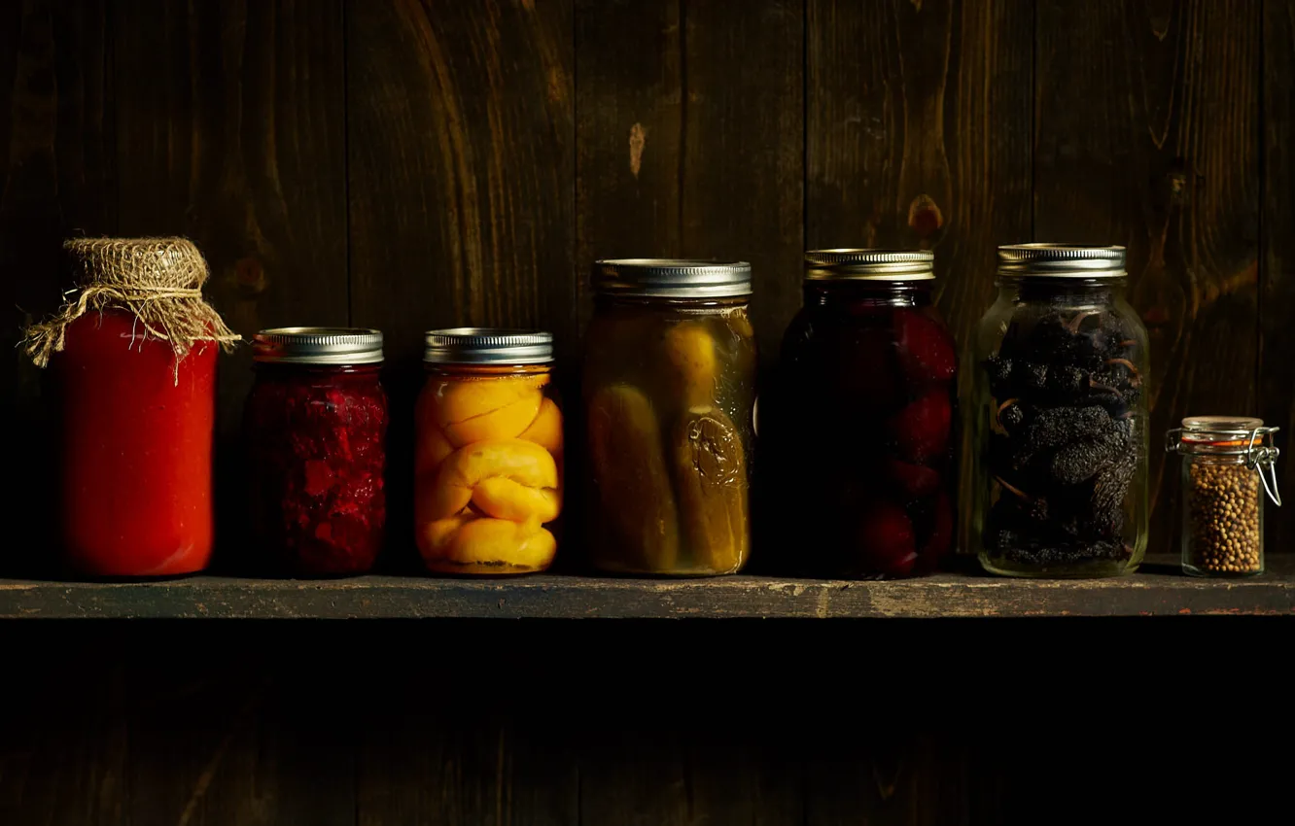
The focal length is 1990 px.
<question>How far away from the viewer does the twine tied around jar at (135,292) sit? Report lengths in cm.</question>
<answer>106.7cm</answer>
<question>In this picture, how far from the camera is the red tomato juice jar at (133,407)? Report lengths in cm.</question>
<answer>106.5cm</answer>
<question>What's the camera's distance to point (1130,410)? Report lengths in cm.</question>
<answer>107.5cm</answer>
<question>I'm wondering how far the red tomato juice jar at (133,407) is from the twine tied around jar at (135,292). Report lengths in cm.</question>
<answer>6.1cm</answer>
<question>What's the depth of point (332,379) in this frame? Report lengths in cm.</question>
<answer>107.9cm</answer>
<question>Could you estimate how far point (531,522) is from the camera? Report lengths in cm.</question>
<answer>107.8cm</answer>
